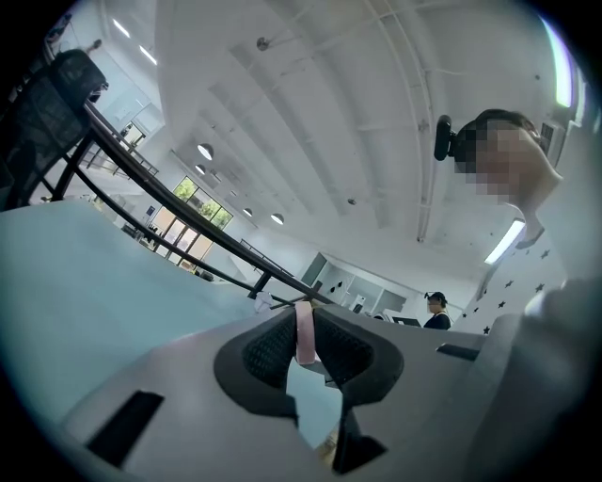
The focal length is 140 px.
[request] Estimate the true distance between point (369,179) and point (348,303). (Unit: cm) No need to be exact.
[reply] about 445 cm
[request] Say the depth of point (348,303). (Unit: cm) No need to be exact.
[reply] about 509 cm
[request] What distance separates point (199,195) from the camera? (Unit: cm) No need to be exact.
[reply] about 587 cm
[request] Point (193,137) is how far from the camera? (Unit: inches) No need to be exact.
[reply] about 172 in
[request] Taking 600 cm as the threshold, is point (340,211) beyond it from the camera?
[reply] no
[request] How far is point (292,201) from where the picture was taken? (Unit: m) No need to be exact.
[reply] about 6.02 m
